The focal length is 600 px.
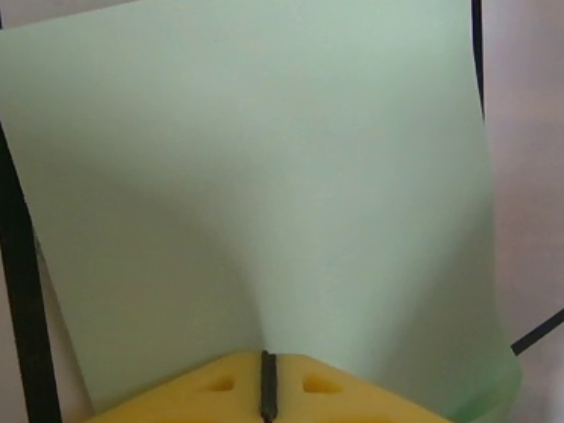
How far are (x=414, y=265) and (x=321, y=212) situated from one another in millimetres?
30

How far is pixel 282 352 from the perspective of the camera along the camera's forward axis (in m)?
0.101

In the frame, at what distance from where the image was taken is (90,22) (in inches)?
2.82

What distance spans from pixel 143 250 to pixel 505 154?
0.310ft

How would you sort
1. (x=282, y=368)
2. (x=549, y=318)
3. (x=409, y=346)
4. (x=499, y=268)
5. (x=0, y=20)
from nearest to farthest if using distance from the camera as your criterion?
(x=0, y=20) < (x=282, y=368) < (x=409, y=346) < (x=499, y=268) < (x=549, y=318)

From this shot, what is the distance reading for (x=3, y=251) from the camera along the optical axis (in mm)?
69

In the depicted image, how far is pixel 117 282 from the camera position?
0.261ft

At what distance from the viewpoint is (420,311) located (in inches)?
4.94

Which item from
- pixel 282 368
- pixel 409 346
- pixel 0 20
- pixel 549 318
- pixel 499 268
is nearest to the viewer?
pixel 0 20

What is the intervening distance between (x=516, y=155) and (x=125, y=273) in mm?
102

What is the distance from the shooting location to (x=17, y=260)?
2.77 inches

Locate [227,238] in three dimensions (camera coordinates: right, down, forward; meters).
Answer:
(-0.008, 0.004, 0.090)

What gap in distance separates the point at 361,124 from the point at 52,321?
2.40 inches

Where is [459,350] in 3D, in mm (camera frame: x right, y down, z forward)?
(39, 31, 137)

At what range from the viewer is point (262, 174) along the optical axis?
0.093 metres

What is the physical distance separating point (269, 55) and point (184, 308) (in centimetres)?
4.0

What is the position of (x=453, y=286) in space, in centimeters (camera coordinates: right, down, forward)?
(3.7, 1.6, 13.3)

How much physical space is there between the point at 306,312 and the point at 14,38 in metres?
0.063

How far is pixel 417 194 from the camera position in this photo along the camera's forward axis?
121mm

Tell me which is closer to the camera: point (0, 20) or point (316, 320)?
point (0, 20)

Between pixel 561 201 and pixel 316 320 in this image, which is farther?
pixel 561 201

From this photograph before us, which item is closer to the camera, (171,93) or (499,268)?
(171,93)

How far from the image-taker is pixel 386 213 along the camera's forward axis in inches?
4.51
